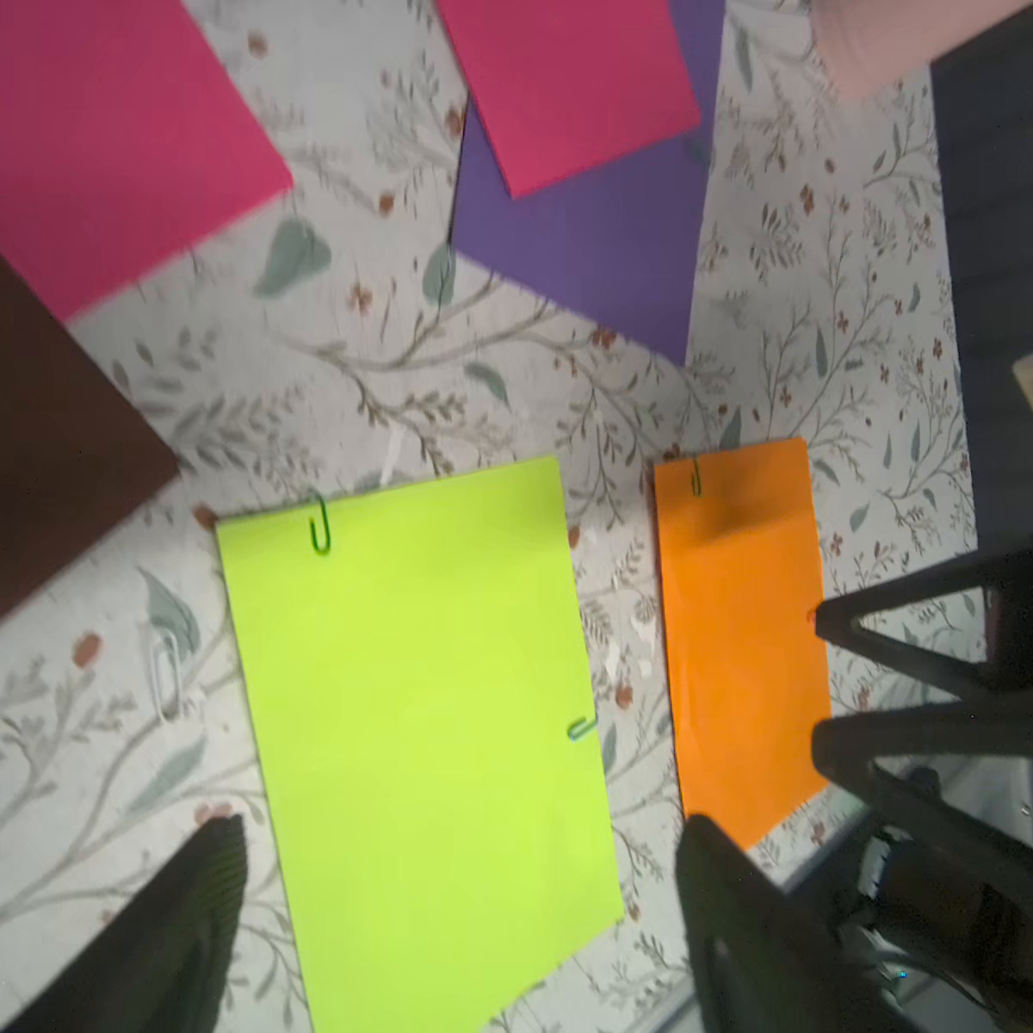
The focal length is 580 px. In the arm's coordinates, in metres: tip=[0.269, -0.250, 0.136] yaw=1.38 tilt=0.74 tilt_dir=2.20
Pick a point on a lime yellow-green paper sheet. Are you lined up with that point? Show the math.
Lime yellow-green paper sheet: pixel (411, 643)
Where the gripper would land if lowered straight down: (266, 688)
Error right in the picture: about 0.055 m
Error up in the picture: about 0.010 m
Picture right, in the arm's axes = (cos(yaw), sin(yaw)) = (cos(1.38), sin(1.38)) = (0.190, 0.982)
Picture up, in the arm's axes = (-sin(yaw), cos(yaw)) = (-0.982, 0.190)
Move = error right * picture right + error up * picture up = 0.055 * (0.190, 0.982) + 0.010 * (-0.982, 0.190) = (0.001, 0.056) m
Goal = tip + move = (0.269, -0.250) + (0.001, 0.056) = (0.270, -0.194) m
Distance to move = sqrt(0.001^2 + 0.056^2) = 0.056 m
Lined up (within 0.02 m)? 0.056 >= 0.02, so no
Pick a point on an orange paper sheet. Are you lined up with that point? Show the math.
Orange paper sheet: pixel (739, 535)
Where the gripper would land if lowered straight down: (266, 688)
Error right in the picture: about 0.261 m
Error up in the picture: about 0.049 m
Picture right, in the arm's axes = (cos(yaw), sin(yaw)) = (cos(1.38), sin(1.38)) = (0.190, 0.982)
Picture up, in the arm's axes = (-sin(yaw), cos(yaw)) = (-0.982, 0.190)
Move = error right * picture right + error up * picture up = 0.261 * (0.190, 0.982) + 0.049 * (-0.982, 0.190) = (0.001, 0.266) m
Goal = tip + move = (0.269, -0.250) + (0.001, 0.266) = (0.270, 0.016) m
Distance to move = sqrt(0.001^2 + 0.266^2) = 0.266 m
Lined up (within 0.02 m)? 0.266 >= 0.02, so no
